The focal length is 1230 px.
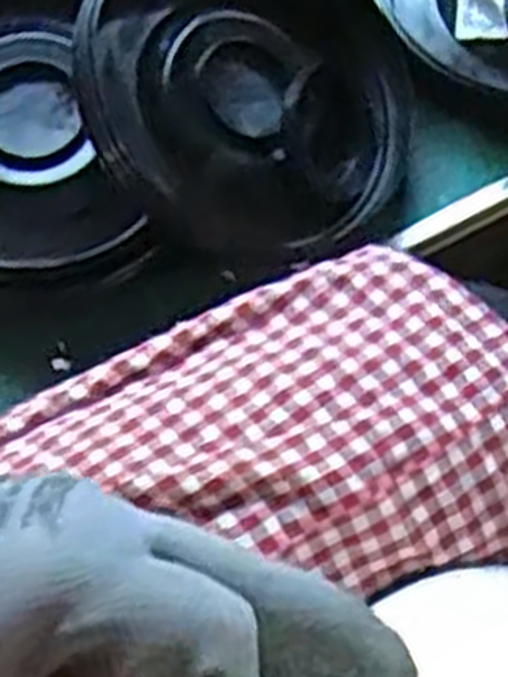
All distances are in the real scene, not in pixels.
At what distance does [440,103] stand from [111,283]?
0.172 m

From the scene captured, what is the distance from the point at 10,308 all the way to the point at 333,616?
0.271 metres

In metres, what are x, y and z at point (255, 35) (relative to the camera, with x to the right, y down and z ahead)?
(0.001, -0.132, 0.526)

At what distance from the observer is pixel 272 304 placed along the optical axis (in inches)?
19.16

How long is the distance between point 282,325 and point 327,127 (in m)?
0.106

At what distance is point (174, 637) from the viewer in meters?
0.270

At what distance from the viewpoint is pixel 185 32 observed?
1.710 ft

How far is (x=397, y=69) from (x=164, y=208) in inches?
4.96

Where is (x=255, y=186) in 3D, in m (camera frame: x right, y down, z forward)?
(0.001, -0.066, 0.529)

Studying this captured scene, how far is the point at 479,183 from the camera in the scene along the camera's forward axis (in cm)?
55.9

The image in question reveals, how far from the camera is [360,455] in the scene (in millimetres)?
439

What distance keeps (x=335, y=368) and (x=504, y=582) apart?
9.7cm

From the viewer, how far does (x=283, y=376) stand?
461mm

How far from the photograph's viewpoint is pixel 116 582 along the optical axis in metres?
0.271

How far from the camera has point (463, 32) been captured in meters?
0.582

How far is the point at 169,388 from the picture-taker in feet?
1.536

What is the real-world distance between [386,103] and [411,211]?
0.164ft

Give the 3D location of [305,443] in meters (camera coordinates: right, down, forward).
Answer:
(0.018, 0.036, 0.440)
